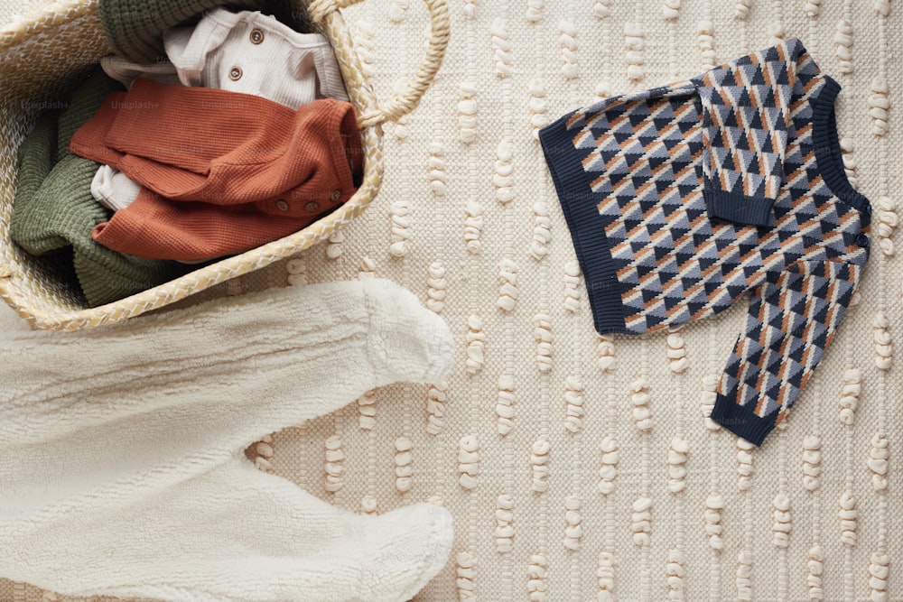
The real width of the sweater sleeve @ x=783, y=345 is roughly 8.9 centimetres.
In the real world, the longest dimension of the sweater sleeve @ x=783, y=345 is about 22.2 centimetres.
Comparing the green knit sweater @ x=73, y=206 with the sweater sleeve @ x=783, y=345, the nearer to the camera is the green knit sweater.
Of the sweater ribbed hem @ x=584, y=226 and the rust orange knit garment @ x=218, y=168, the one in front from the camera's view is the rust orange knit garment.
Physically, the sweater ribbed hem @ x=584, y=226 is about 24.0 centimetres in length.
